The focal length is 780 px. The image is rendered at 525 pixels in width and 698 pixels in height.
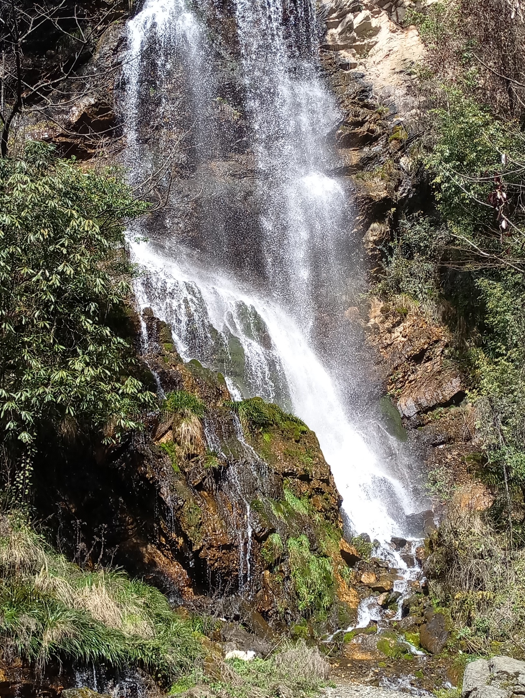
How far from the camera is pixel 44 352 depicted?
962 centimetres

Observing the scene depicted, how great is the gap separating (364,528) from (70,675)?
7.01 metres

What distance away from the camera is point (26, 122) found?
57.5ft

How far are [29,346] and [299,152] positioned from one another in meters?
12.0

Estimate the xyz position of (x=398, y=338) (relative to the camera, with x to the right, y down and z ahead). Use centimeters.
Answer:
(297, -24, 1737)

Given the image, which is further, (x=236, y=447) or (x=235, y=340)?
(x=235, y=340)

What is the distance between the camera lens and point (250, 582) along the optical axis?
34.0 feet

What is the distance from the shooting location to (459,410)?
52.1 feet

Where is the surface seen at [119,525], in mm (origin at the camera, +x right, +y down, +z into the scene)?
(-1861, 2294, 10108)

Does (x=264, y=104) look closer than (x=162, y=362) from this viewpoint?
No

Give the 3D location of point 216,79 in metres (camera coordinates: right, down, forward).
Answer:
(-1.17, -6.86, 19.95)

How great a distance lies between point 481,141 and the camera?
51.2ft

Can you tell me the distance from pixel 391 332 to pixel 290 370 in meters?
2.84

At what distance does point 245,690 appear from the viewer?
813cm

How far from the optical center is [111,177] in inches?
457

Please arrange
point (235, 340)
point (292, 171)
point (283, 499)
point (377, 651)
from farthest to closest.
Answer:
1. point (292, 171)
2. point (235, 340)
3. point (283, 499)
4. point (377, 651)

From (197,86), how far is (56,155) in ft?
16.0

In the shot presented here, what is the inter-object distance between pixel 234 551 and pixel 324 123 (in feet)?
42.0

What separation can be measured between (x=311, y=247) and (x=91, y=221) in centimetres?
915

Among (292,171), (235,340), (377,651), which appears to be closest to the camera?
(377,651)

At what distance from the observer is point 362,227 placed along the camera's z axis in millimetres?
18795

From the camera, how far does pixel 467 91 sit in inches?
676
